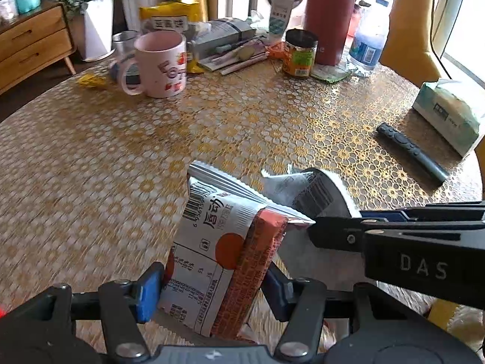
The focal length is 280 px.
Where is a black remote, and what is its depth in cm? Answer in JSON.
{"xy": [410, 151], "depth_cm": 37.4}
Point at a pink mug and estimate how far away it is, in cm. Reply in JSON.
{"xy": [159, 63], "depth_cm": 39.5}
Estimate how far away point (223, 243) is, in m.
0.13
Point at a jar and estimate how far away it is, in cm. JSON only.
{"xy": [298, 53], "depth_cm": 45.3}
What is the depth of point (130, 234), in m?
0.31
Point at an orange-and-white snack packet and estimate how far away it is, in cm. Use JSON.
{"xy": [223, 250], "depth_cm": 13.2}
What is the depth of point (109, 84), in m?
0.49
